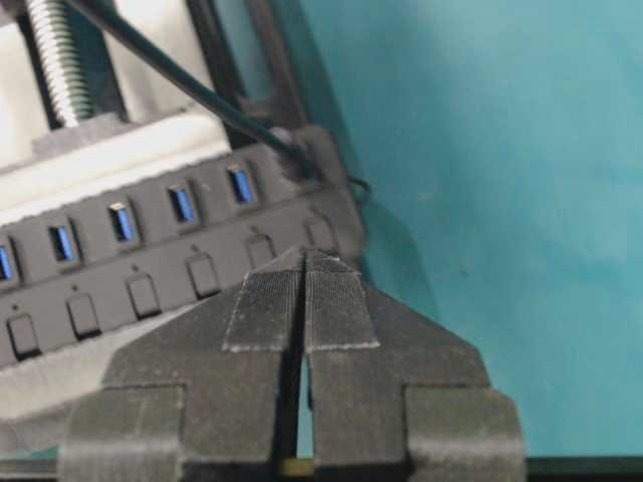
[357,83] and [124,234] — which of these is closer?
[124,234]

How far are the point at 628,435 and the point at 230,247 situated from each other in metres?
0.171

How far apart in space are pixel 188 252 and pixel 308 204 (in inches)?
1.68

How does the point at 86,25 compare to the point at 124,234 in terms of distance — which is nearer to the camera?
the point at 124,234

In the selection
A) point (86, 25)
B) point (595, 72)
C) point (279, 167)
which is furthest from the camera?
point (595, 72)

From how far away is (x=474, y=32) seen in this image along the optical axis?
0.281 meters

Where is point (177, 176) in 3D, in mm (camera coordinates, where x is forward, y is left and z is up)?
(219, 52, 27)

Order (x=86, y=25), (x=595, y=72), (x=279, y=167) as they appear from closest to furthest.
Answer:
(x=279, y=167)
(x=86, y=25)
(x=595, y=72)

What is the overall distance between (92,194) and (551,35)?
7.75 inches

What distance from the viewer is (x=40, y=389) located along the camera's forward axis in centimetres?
21.1

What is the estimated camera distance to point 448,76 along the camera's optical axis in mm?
279

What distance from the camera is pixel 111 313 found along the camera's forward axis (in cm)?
21.3

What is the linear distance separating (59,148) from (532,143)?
0.185 metres

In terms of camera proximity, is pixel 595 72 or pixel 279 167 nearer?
pixel 279 167

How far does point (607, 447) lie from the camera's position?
25.9cm

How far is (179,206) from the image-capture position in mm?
218

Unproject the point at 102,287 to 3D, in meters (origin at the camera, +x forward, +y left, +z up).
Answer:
(0.214, 0.075, -0.010)

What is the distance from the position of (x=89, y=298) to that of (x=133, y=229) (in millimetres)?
27

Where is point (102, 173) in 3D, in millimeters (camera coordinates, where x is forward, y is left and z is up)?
(219, 77, 28)

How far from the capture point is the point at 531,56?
27.9cm

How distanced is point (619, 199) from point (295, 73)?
5.62 inches

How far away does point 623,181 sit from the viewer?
0.891 feet

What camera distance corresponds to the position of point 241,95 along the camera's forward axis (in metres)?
0.276
